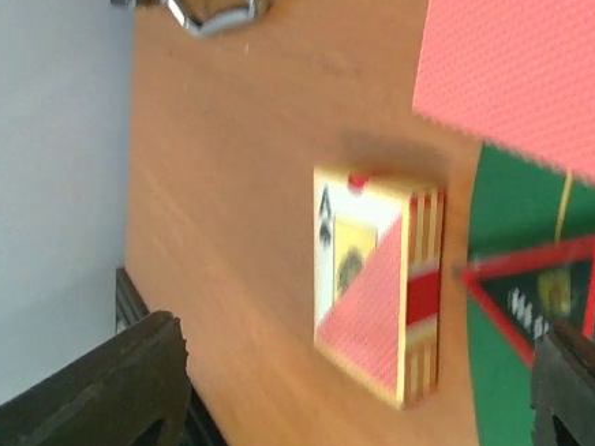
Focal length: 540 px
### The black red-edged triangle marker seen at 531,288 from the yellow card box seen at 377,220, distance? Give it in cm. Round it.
I get 7 cm.

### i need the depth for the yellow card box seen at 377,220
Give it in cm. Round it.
Roughly 22 cm from the viewpoint.

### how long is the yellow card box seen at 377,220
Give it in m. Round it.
0.10 m, roughly.

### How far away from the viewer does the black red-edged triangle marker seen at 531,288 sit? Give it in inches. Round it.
I'd estimate 7 in.

